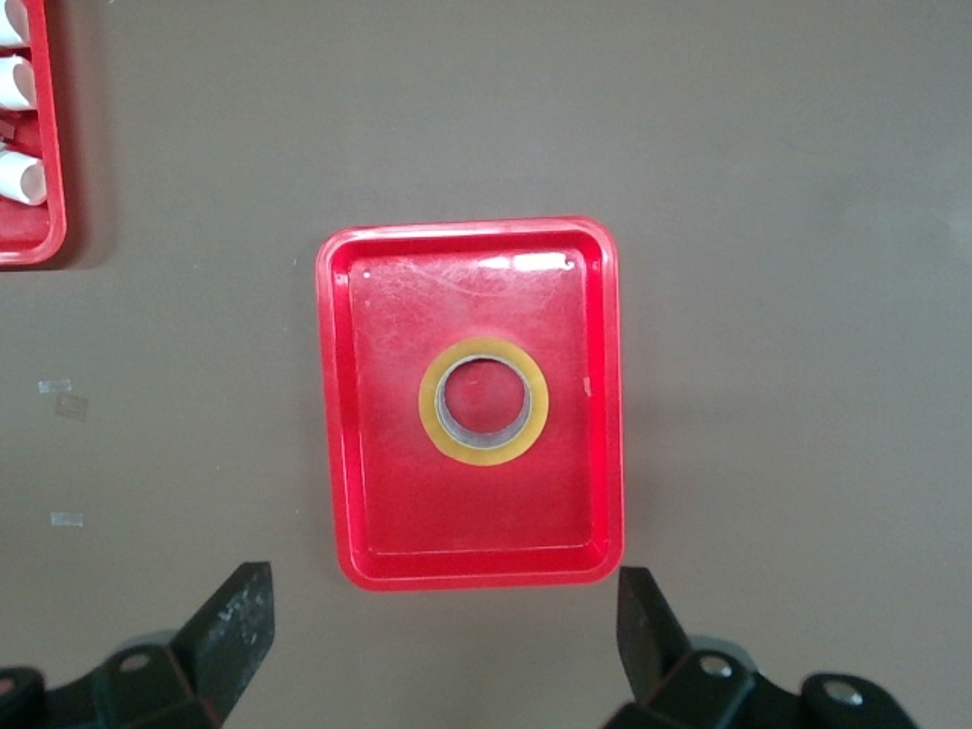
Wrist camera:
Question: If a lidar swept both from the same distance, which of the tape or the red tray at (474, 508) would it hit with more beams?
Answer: the red tray

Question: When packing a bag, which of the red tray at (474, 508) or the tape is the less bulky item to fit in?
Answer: the tape

